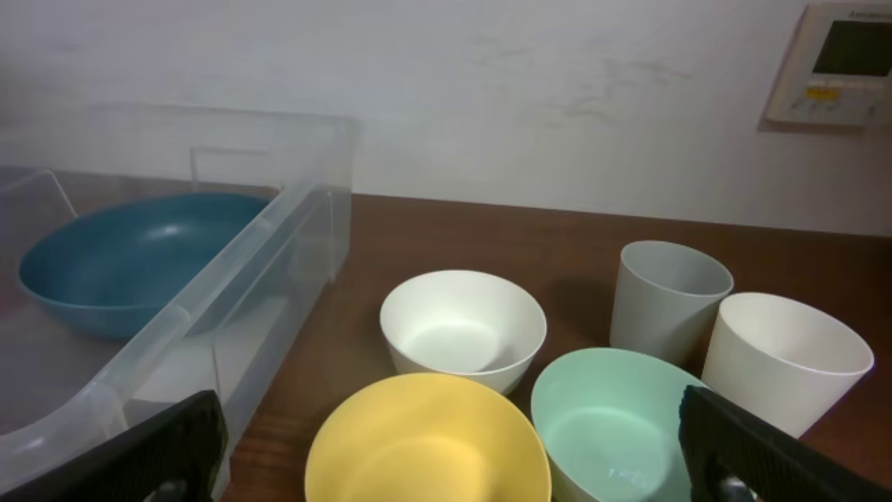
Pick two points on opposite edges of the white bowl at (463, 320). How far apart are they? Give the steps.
Physical size ≈ 11.7 cm
Opposite edges: (380, 311), (542, 342)
Size in the image = √((542 − 380)² + (342 − 311)²) = 165 px
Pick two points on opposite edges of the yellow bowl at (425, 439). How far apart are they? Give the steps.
Physical size ≈ 11.6 cm
Opposite edges: (315, 437), (538, 437)
Size in the image = 538 − 315 = 223 px
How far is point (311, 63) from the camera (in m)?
0.56
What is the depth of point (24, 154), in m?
0.37
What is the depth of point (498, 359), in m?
0.35
